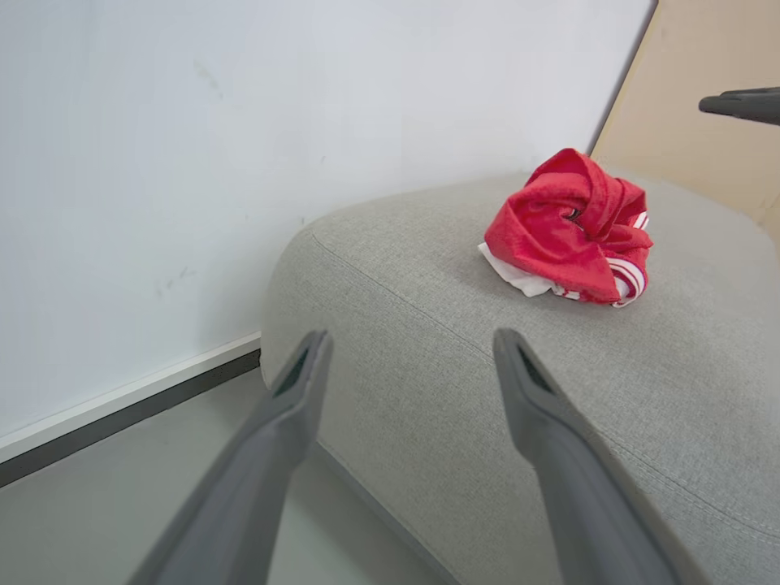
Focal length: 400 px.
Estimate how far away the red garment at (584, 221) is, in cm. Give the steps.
Physical span ≈ 10.7 cm
Edges: (554, 281), (608, 175)
Span in the image = √((608 - 554)² + (281 - 175)²) = 119 px
Distance = focal length × physical span / span in the image = 400 × 10.7 / 119 = 36.0 cm
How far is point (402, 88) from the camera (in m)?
0.613
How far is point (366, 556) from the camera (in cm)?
47.2
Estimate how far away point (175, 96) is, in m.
0.388
